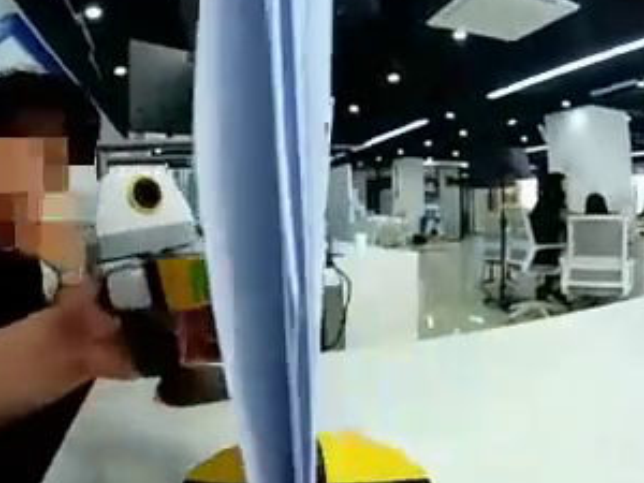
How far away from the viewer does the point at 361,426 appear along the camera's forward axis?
39.8 cm

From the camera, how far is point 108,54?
422.6cm

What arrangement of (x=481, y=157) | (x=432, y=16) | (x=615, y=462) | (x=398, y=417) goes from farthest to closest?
(x=481, y=157), (x=432, y=16), (x=398, y=417), (x=615, y=462)

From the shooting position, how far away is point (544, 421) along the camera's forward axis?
0.365 metres

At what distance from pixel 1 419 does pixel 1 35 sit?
300.1 centimetres

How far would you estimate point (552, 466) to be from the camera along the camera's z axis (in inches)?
11.31

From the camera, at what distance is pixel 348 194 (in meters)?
3.761

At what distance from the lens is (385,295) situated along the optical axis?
6.966ft

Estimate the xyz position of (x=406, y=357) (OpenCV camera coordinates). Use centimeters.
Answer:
(11.5, 15.7, 59.3)

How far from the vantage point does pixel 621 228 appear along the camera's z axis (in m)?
2.433

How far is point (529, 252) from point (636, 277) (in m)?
0.913

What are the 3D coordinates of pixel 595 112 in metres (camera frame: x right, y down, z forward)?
(3.798, -1.747, 5.243)

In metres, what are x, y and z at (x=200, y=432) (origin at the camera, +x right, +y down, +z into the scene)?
(-0.111, 0.178, 0.383)

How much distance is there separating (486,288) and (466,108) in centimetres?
217.5

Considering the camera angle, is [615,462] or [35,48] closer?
[615,462]

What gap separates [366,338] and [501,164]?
3.297 metres

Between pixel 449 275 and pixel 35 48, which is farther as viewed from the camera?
pixel 449 275

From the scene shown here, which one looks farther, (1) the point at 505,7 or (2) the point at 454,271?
(2) the point at 454,271

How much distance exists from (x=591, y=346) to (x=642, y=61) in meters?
5.207

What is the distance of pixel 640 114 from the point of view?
5173mm

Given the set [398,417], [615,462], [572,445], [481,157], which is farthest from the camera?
[481,157]

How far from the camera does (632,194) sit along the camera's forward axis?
5.178 m

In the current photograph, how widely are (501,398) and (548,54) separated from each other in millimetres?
4810
